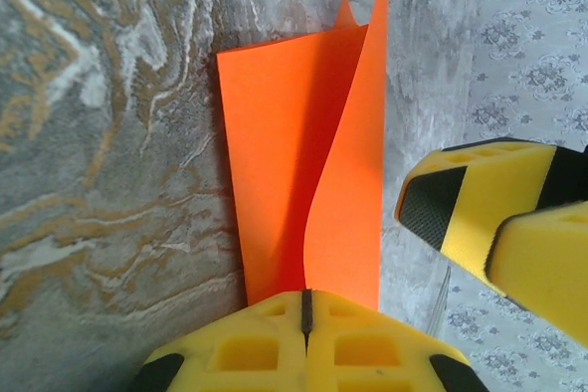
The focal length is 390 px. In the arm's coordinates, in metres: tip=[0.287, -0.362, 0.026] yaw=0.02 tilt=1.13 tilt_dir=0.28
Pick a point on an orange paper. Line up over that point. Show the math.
Orange paper: at (302, 98)
Going straight down, the gripper lands at: (260, 302)
Error right in the image ≈ 0.010 m
Error up in the image ≈ 0.050 m
Image right, in the arm's axes = (cos(yaw), sin(yaw)) = (cos(0.02), sin(0.02)) = (1.000, 0.020)
Image up, in the arm's axes = (-sin(yaw), cos(yaw)) = (-0.020, 1.000)
Move = error right × image right + error up × image up = 0.010 × (1.000, 0.020) + 0.050 × (-0.020, 1.000) = (0.009, 0.050) m
Target = tip + move = (0.287, -0.362) + (0.009, 0.050) = (0.296, -0.312) m
Length of the move = √(0.009² + 0.050²) = 0.051 m
Lined up before the move (within 0.02 m)? 0.051 ≥ 0.02, so no
